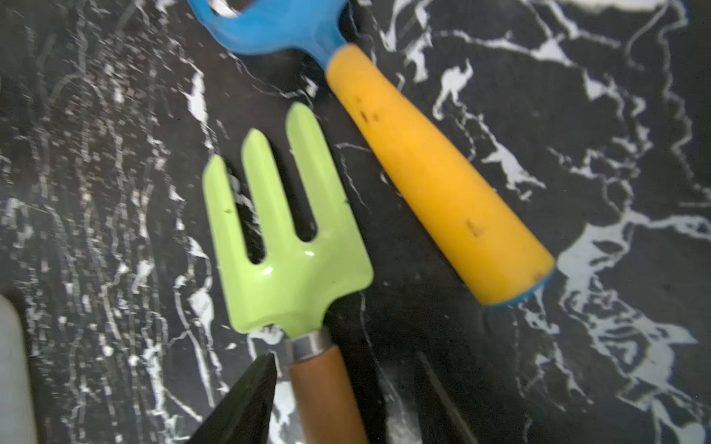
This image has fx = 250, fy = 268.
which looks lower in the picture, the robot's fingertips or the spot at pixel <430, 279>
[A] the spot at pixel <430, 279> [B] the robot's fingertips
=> [B] the robot's fingertips
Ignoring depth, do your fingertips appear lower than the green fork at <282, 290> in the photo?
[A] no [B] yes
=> [B] yes
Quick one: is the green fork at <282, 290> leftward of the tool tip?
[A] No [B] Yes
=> [B] Yes
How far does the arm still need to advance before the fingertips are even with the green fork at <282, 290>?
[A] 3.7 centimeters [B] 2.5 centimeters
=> [B] 2.5 centimeters
